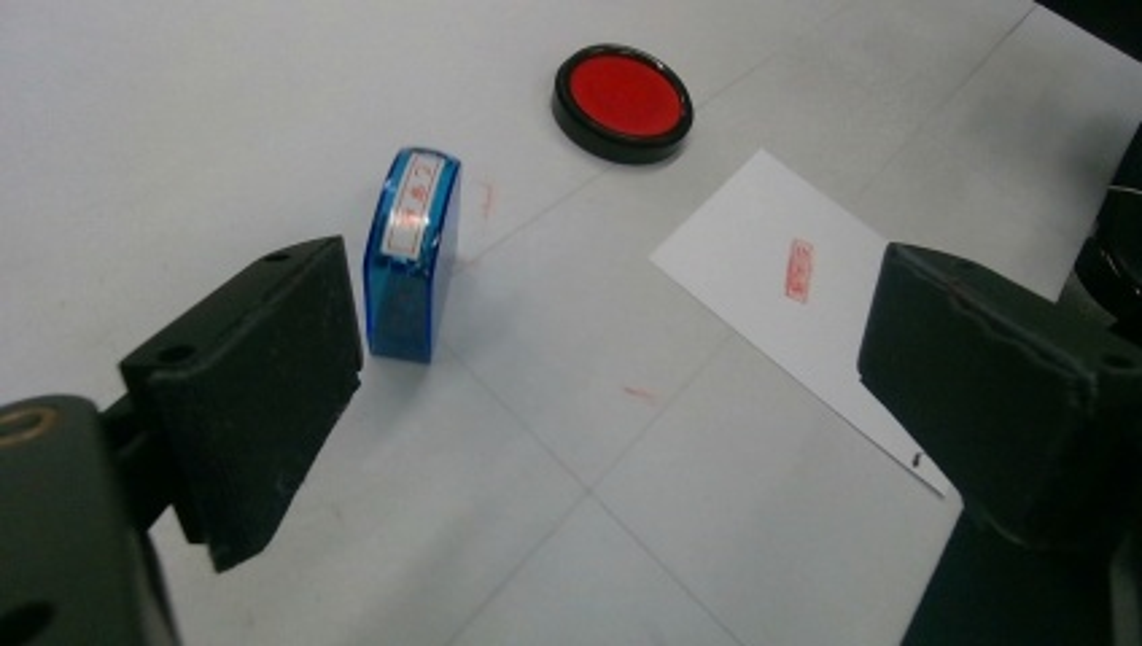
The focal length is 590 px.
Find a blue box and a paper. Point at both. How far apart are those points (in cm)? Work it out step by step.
Blue box: at (410, 251), depth ≈ 16.2 cm
Paper: at (771, 254), depth ≈ 26.5 cm
Difference in the image plane ≈ 13.6 cm
Depth difference = 26.5 − 16.2 = 10.3 cm
Total distance = √(difference in the image plane² + depth difference²) = √(13.6² + 10.3²) = 17.1 cm
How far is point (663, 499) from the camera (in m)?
0.198
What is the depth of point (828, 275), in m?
0.267
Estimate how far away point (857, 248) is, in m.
0.281
